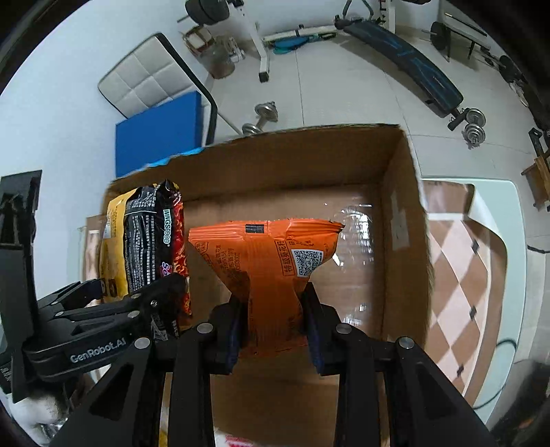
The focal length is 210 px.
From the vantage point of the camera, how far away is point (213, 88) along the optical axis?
4.413 feet

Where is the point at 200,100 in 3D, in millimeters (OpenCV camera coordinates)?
(-277, -500, 655)

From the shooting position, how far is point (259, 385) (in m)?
0.22

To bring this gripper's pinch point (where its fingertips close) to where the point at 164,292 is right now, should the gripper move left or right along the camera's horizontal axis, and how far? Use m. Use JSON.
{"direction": "left", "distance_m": 0.075}

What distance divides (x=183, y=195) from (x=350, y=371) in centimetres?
27.6

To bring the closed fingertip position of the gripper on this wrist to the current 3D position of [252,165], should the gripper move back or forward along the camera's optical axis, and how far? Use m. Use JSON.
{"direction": "forward", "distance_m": 0.062}

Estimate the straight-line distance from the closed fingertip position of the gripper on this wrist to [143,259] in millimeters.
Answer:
98

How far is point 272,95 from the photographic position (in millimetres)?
1162

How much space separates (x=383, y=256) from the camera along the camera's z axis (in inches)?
8.05

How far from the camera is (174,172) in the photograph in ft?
0.65

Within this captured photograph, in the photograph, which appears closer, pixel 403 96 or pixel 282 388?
pixel 282 388

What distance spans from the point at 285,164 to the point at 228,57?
5.751 feet

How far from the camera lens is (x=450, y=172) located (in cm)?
77.7

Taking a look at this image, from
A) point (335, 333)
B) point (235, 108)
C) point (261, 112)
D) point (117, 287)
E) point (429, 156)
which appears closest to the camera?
point (335, 333)

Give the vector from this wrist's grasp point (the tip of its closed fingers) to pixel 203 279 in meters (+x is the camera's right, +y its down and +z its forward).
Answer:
(-0.093, 0.024, 0.133)

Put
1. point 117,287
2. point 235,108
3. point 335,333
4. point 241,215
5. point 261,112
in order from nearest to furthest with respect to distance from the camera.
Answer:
point 335,333
point 117,287
point 241,215
point 261,112
point 235,108

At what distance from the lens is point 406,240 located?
14.0 centimetres

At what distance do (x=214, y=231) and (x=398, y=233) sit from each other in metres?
0.15

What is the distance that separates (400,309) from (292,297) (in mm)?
116

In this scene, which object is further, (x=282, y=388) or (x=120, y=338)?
(x=282, y=388)

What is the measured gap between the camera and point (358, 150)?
155 mm

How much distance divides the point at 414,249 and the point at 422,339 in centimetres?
6.3

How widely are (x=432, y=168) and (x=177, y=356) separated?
1181mm

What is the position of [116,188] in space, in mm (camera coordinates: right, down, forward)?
(-209, -59, 220)

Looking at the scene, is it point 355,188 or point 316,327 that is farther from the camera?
point 355,188

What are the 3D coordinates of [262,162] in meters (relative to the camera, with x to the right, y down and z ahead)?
(-0.010, -0.064, 0.186)

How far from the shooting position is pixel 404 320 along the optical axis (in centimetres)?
13.3
